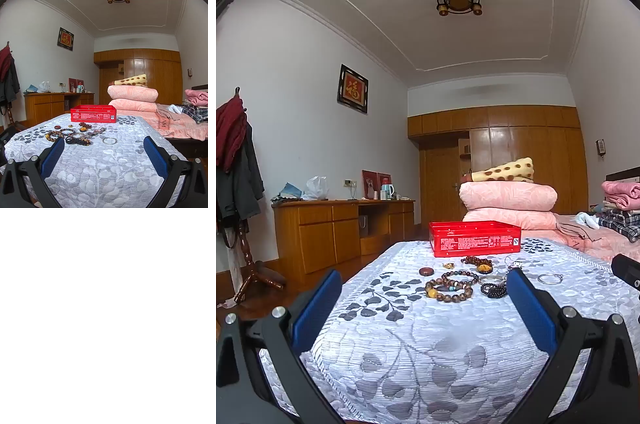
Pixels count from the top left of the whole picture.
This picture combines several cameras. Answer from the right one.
**Question:** Could you estimate how far the red tin box at pixel (x=475, y=238) is from the camera? Roughly is fine.
**Answer:** About 50 cm

**Question:** If you stretched a string from the red tin box at pixel (x=475, y=238) straight to the wooden desk at pixel (x=339, y=228), how long would it be? Roughly is fine.
**Answer:** About 160 cm

**Question:** Next, the distance between point (x=418, y=99) and the white leaf-pattern cloth at pixel (x=410, y=345). Roughly is fine.
**Answer:** About 475 cm

**Question:** What distance separates point (x=529, y=372) from the camera? Roughly is fine.
**Answer:** About 11 cm

**Question:** Estimate depth: the wooden desk at pixel (x=339, y=228). Roughly is fine.
**Answer:** About 178 cm

**Question:** How far from the camera would you say the white leaf-pattern cloth at pixel (x=410, y=345) is? Roughly is fine.
**Answer:** About 17 cm

**Question:** Say the depth of point (x=427, y=277). Roughly is fine.
**Answer:** About 36 cm

